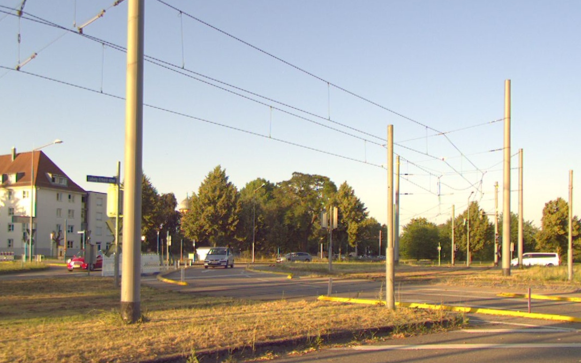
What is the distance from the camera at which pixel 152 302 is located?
11518 millimetres

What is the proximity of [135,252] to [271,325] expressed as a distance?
111 inches

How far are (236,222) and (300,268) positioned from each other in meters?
44.0

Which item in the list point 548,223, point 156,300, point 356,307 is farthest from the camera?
point 548,223

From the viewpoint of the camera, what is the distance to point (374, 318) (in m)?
8.44

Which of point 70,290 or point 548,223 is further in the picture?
point 548,223

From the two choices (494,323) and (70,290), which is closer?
(494,323)

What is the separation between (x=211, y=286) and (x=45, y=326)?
8.88m

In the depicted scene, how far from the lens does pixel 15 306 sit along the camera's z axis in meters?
10.3

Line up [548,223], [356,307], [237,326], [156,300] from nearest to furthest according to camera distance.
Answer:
[237,326], [356,307], [156,300], [548,223]

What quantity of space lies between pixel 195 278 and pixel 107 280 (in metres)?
3.59

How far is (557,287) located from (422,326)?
1077cm

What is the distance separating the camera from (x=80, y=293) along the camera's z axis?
510 inches

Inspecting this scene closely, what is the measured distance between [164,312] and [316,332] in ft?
11.3

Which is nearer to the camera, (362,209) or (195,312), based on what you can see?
(195,312)

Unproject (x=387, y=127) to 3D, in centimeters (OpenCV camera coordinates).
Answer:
(184, -98, 1069)

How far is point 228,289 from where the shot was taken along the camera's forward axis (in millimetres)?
15147

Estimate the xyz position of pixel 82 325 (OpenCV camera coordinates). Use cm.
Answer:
(-303, 200, 721)

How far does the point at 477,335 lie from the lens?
8219mm

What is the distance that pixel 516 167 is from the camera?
41.8 meters

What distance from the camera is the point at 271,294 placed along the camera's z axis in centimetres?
1412

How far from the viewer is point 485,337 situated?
8029mm

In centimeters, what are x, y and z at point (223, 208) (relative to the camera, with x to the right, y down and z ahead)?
(-878, 329, 6774)
